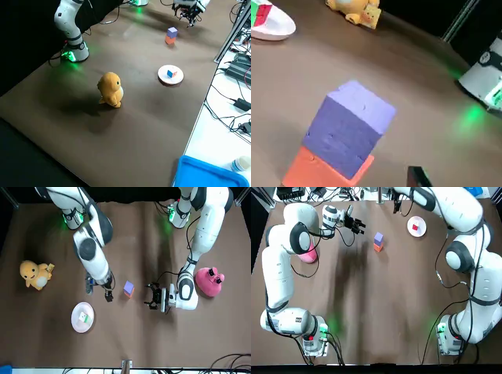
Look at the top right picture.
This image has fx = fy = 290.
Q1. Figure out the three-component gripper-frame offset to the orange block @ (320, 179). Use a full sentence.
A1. The end effector reaches the orange block @ (320, 179) with its fingertips after moving 1.2 centimeters to the left, 6.4 centimeters down and 11.3 centimeters forward.

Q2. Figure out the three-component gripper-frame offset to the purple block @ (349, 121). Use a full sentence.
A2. The end effector reaches the purple block @ (349, 121) with its fingertips after moving 1.5 centimeters to the right, 0.1 centimeters up and 9.3 centimeters forward.

